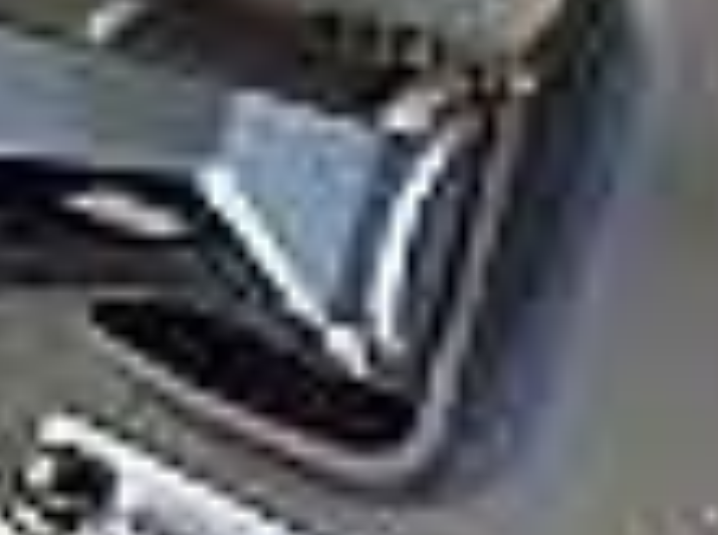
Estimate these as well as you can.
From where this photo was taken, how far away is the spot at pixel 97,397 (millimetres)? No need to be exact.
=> 599 mm.
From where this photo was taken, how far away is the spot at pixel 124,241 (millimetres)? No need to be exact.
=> 377 mm.
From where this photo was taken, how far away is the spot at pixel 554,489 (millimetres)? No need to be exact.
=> 466 mm.
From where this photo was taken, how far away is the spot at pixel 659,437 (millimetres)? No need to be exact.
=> 445 mm.
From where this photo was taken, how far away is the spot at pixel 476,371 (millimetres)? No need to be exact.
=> 460 mm.
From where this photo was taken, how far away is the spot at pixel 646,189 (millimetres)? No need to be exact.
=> 445 mm.
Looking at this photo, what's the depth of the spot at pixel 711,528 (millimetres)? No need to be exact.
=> 439 mm.
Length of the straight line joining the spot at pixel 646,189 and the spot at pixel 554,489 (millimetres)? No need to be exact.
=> 122 mm.
